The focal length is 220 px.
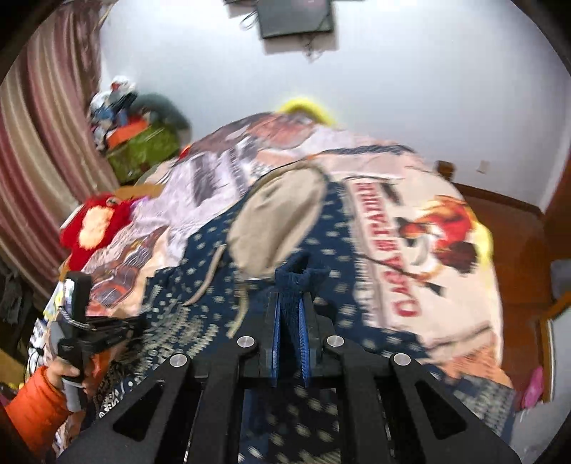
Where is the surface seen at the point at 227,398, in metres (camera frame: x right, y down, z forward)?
(-0.017, 0.044, 0.048)

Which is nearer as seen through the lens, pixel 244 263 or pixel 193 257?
pixel 244 263

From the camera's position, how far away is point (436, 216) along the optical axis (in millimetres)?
308

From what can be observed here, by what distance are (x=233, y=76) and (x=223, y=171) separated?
1.029 metres

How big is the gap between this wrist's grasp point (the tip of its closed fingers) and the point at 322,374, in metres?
0.067

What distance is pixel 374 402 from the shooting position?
0.045 meters

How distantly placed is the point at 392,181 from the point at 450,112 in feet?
3.648

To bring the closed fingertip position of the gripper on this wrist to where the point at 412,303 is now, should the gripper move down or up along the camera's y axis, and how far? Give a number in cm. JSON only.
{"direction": "down", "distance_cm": 4.0}

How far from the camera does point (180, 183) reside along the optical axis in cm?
51.5

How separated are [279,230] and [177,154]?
65.89 inches

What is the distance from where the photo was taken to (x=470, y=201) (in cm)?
113.8

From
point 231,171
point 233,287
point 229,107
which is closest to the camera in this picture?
point 233,287

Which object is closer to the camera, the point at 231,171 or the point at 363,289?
the point at 363,289

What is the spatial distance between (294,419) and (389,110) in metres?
1.387

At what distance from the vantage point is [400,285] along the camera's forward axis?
0.816ft

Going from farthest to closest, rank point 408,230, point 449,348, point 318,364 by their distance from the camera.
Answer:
point 408,230 > point 449,348 > point 318,364

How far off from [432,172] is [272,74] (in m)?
1.097

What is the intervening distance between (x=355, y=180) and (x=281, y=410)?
0.373m

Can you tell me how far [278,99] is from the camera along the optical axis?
113.3 cm

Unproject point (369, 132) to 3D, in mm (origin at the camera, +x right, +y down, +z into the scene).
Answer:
(499, -661, 1154)

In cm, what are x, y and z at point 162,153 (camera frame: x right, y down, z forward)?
(-92.2, -64.6, 133.8)

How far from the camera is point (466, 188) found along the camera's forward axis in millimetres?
1154

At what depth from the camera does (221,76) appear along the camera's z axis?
3.484 feet

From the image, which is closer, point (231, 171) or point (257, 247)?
point (257, 247)

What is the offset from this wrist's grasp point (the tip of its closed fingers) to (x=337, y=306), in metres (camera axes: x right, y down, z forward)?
(0.051, 0.033, 0.092)

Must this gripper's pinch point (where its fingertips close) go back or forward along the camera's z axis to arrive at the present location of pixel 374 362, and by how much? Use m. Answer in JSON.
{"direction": "back", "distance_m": 0.064}

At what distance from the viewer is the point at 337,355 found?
0.227ft
